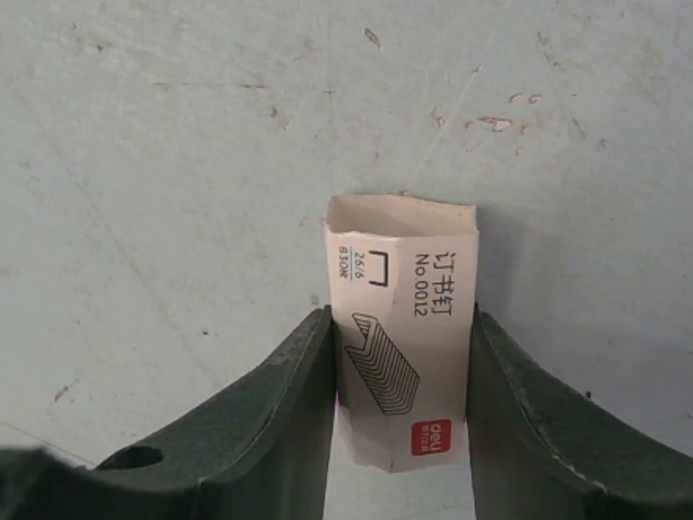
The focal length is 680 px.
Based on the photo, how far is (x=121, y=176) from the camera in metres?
0.152

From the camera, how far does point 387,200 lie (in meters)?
0.140

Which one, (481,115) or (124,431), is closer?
(481,115)

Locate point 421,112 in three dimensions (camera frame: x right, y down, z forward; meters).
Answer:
(0.015, -0.029, 0.132)

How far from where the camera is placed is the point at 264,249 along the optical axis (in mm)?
152

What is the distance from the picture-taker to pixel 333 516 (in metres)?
0.183

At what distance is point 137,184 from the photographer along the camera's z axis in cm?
15.2

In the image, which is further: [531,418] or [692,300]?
[692,300]

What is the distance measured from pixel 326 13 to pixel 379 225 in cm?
4.2

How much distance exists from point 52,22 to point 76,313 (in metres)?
0.068

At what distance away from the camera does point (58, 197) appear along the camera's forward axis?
15.8 centimetres

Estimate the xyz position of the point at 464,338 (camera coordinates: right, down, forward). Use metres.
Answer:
(0.023, 0.015, 0.131)

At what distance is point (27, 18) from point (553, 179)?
0.365ft

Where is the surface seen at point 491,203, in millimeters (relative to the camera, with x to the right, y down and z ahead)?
(30, -12, 137)

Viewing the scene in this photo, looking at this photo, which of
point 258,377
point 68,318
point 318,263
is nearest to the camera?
point 258,377

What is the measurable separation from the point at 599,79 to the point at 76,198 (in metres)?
0.115

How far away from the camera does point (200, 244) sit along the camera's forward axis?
15.5 cm

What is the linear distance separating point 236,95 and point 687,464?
0.350 ft

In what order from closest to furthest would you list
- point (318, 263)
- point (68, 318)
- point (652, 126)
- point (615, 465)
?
point (615, 465) < point (652, 126) < point (318, 263) < point (68, 318)

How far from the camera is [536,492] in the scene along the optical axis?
6.7 cm

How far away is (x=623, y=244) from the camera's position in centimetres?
13.5

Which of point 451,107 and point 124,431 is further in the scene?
point 124,431
